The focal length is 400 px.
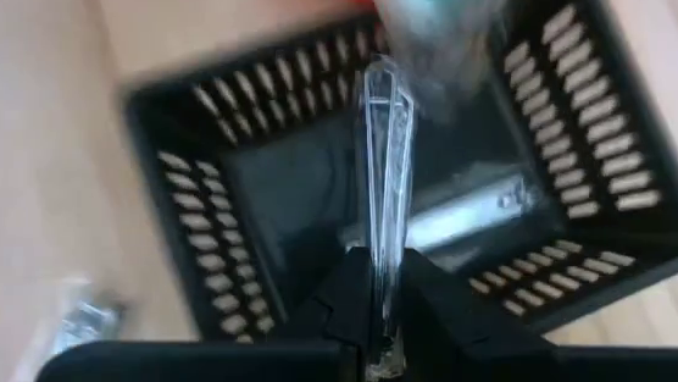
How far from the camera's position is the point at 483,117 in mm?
173

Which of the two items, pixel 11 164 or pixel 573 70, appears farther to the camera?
pixel 11 164

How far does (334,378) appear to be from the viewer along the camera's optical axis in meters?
0.040

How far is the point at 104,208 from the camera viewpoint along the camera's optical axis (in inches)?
6.54

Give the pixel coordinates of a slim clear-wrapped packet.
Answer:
(382, 156)

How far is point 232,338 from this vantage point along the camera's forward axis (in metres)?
0.122

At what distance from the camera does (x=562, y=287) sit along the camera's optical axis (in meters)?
0.129

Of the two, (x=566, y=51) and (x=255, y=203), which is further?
(x=255, y=203)

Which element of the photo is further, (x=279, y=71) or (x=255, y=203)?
(x=255, y=203)

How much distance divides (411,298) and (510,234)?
0.324 ft

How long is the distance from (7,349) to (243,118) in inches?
5.12

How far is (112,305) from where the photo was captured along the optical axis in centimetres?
16.0

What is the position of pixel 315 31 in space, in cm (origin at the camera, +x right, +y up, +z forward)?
(-0.7, 5.0, 12.4)

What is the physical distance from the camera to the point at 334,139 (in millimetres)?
171

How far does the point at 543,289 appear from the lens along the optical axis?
0.432ft

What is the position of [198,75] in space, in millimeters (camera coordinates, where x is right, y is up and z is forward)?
(-42, 35, 121)

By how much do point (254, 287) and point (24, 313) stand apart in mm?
94

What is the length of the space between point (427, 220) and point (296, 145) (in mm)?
63
